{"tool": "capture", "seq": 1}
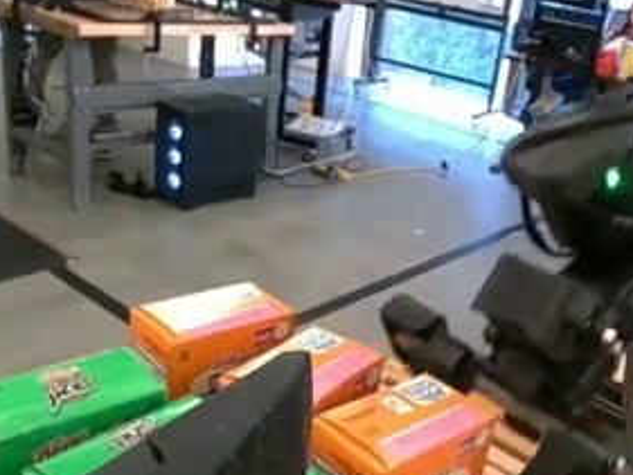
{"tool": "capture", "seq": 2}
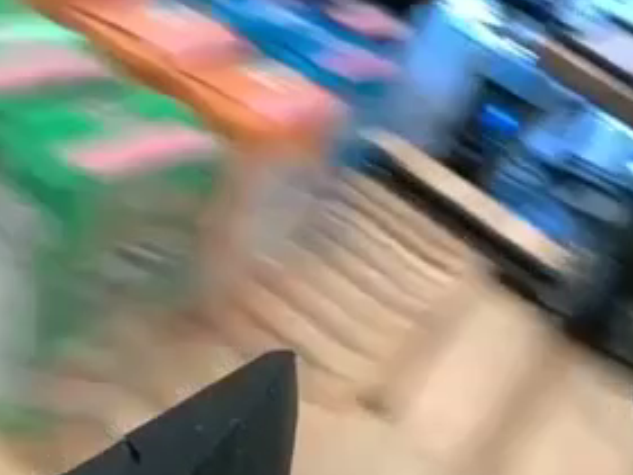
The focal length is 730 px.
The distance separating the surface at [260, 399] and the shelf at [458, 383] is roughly 0.6 m.
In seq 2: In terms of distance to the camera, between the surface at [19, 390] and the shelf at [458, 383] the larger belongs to the shelf at [458, 383].
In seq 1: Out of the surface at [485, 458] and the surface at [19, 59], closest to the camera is the surface at [485, 458].
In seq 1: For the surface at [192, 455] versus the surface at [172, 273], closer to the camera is the surface at [192, 455].
